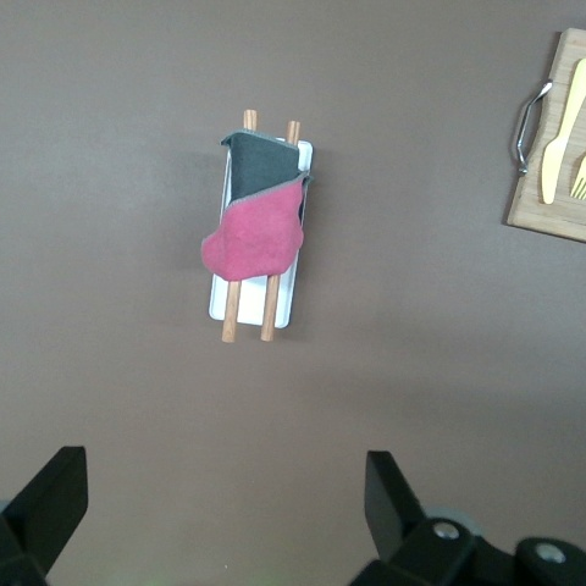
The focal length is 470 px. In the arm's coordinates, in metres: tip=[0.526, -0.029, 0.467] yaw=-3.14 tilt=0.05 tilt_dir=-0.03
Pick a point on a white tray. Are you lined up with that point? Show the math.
White tray: pixel (255, 311)
Going straight down, the gripper lands at: (264, 323)
Offset right in the image ≈ -0.012 m
Offset up in the image ≈ 0.009 m
Image right, in the arm's axes = (cos(yaw), sin(yaw)) = (cos(-3.14), sin(-3.14)) = (-1.000, -0.002)
Image up, in the arm's axes = (-sin(yaw), cos(yaw)) = (0.002, -1.000)
Move = offset right × image right + offset up × image up = -0.012 × (-1.000, -0.002) + 0.009 × (0.002, -1.000) = (0.012, -0.009) m
Goal = tip + move = (0.526, -0.029) + (0.012, -0.009) = (0.538, -0.038) m
Distance to move = √(0.012² + (-0.009)²) = 0.015 m
Lined up (within 0.02 m)? 0.015 < 0.02, so yes
